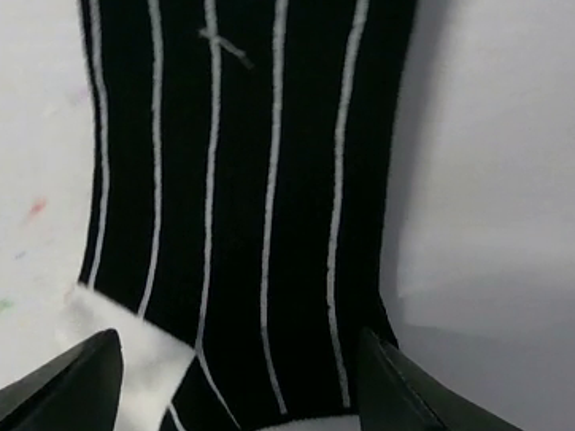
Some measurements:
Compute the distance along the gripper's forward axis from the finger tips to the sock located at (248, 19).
0.054 m
